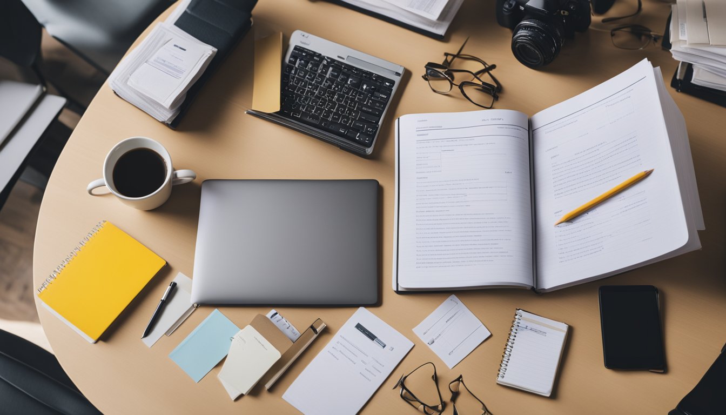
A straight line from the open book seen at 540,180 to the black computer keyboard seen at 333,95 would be 374 millimetres long.
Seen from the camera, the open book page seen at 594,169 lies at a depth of 1133 millimetres.
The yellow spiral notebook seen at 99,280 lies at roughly 1161 millimetres from the camera.
